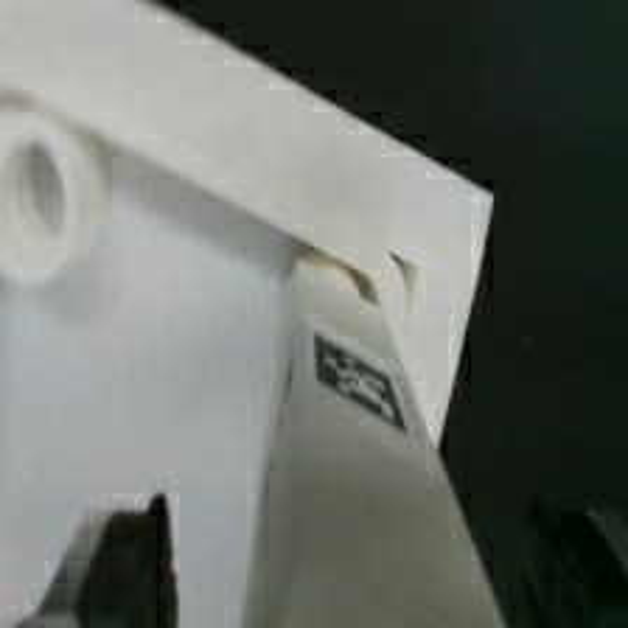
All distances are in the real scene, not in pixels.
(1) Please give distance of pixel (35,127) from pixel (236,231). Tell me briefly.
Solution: ~6.9cm
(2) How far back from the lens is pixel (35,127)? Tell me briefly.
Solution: I'd say 14.3cm.
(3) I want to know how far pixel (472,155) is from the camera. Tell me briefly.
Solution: About 17.7cm from the camera.
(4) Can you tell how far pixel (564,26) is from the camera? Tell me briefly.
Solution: I'd estimate 17.2cm.
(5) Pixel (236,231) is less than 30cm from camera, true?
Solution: yep
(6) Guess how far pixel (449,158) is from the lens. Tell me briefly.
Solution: Estimated at 17.7cm.
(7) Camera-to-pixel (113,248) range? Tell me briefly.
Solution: About 17.2cm.
